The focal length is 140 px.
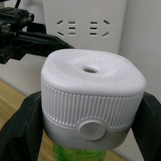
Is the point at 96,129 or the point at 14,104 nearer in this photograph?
the point at 96,129

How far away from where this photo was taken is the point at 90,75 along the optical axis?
0.237 ft

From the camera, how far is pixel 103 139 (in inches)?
2.90

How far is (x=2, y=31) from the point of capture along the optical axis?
0.149 metres

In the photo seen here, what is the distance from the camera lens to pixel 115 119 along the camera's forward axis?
68 millimetres

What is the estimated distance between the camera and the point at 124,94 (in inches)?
2.50

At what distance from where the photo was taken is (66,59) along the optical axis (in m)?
0.093

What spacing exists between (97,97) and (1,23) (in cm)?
14.6

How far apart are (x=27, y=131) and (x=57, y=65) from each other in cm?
3.7

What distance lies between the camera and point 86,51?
10.7 centimetres

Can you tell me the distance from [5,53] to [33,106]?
0.099 meters

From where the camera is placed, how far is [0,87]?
0.516m

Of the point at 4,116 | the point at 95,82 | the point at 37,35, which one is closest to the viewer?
the point at 95,82

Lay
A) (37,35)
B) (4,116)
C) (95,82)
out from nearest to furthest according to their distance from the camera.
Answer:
1. (95,82)
2. (37,35)
3. (4,116)

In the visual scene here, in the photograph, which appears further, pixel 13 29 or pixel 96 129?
pixel 13 29

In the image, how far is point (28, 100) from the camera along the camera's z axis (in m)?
0.076

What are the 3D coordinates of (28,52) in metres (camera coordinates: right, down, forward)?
(-0.062, -0.033, 0.159)

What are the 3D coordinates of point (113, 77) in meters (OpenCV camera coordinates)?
(0.016, -0.001, 0.071)

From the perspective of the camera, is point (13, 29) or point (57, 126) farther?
point (13, 29)

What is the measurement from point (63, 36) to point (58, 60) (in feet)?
0.265

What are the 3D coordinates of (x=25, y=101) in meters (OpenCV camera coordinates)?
(-0.031, 0.012, 0.076)

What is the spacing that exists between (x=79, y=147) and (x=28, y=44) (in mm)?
123

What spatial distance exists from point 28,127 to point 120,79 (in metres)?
0.049
